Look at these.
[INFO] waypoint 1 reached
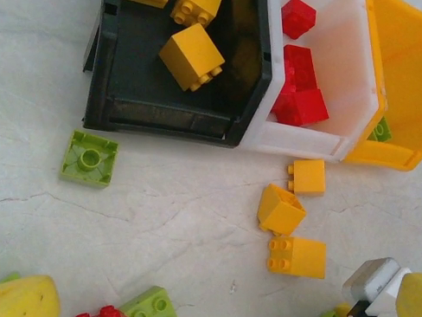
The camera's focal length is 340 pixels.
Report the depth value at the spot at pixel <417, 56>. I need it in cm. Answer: Roughly 38.7 cm
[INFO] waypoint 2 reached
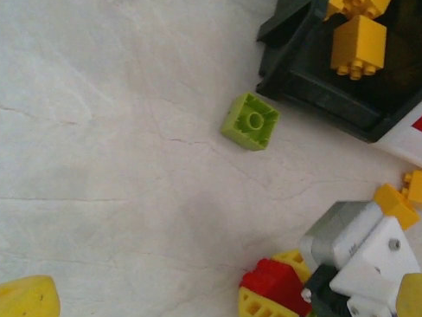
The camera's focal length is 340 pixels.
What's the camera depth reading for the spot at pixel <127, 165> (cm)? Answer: Roughly 23.1 cm
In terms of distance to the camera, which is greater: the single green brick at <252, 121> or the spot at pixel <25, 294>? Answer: The single green brick at <252, 121>
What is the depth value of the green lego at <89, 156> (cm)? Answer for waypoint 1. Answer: Roughly 23.7 cm
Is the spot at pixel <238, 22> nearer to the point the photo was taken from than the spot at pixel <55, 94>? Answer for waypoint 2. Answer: No
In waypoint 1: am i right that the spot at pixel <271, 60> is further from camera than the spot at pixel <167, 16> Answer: No
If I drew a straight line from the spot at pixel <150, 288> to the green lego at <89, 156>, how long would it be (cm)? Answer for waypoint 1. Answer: Roughly 10.6 cm
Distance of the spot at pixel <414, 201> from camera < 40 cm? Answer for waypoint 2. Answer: Yes
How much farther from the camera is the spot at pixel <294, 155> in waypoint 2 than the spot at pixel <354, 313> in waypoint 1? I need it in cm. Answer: 6.4 cm
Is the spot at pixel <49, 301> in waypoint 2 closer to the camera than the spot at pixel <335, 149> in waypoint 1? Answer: Yes
